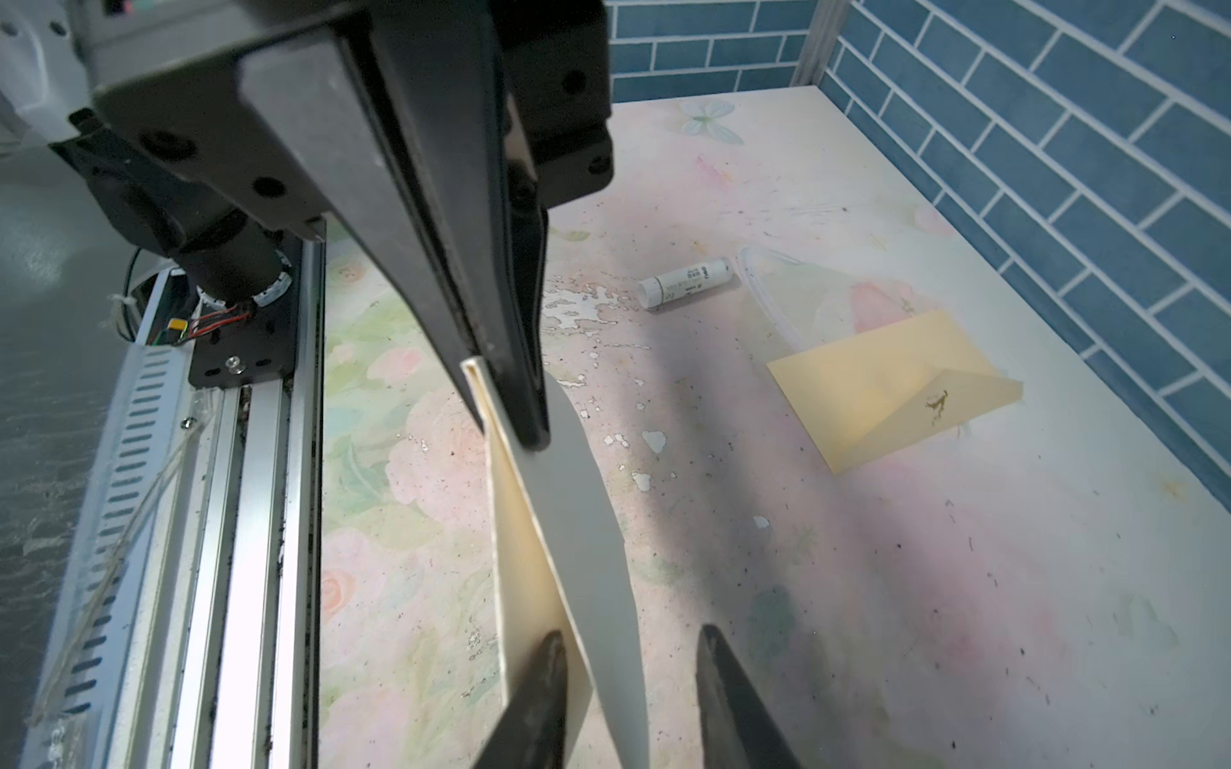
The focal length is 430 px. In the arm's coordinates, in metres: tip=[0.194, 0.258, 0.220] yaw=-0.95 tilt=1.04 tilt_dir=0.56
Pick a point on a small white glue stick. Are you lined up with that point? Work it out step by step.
Small white glue stick: at (660, 289)
Where the gripper would land if it went straight down: (621, 651)
Error right in the image ≈ 0.059 m
Error up in the image ≈ 0.299 m
Image right, in the arm's axes = (cos(yaw), sin(yaw)) = (cos(-0.95), sin(-0.95)) = (0.582, -0.813)
Image up, in the arm's axes = (-sin(yaw), cos(yaw)) = (0.813, 0.582)
Move = error right * image right + error up * image up = 0.059 * (0.582, -0.813) + 0.299 * (0.813, 0.582) = (0.277, 0.126) m
Target = tip + move = (0.194, 0.258) + (0.277, 0.126) = (0.471, 0.384) m
Distance to move = sqrt(0.277^2 + 0.126^2) = 0.304 m
Lined up (within 0.02 m)? 0.304 >= 0.02, so no
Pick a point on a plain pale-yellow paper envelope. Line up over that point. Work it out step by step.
Plain pale-yellow paper envelope: at (882, 388)
Where the gripper would land if it went straight down: (621, 651)
Error right in the image ≈ 0.267 m
Error up in the image ≈ 0.217 m
Image right, in the arm's axes = (cos(yaw), sin(yaw)) = (cos(-0.95), sin(-0.95)) = (0.582, -0.813)
Image up, in the arm's axes = (-sin(yaw), cos(yaw)) = (0.813, 0.582)
Move = error right * image right + error up * image up = 0.267 * (0.582, -0.813) + 0.217 * (0.813, 0.582) = (0.332, -0.091) m
Target = tip + move = (0.194, 0.258) + (0.332, -0.091) = (0.526, 0.167) m
Distance to move = sqrt(0.332^2 + (-0.091)^2) = 0.344 m
Lined up already (within 0.02 m)? 0.344 >= 0.02, so no
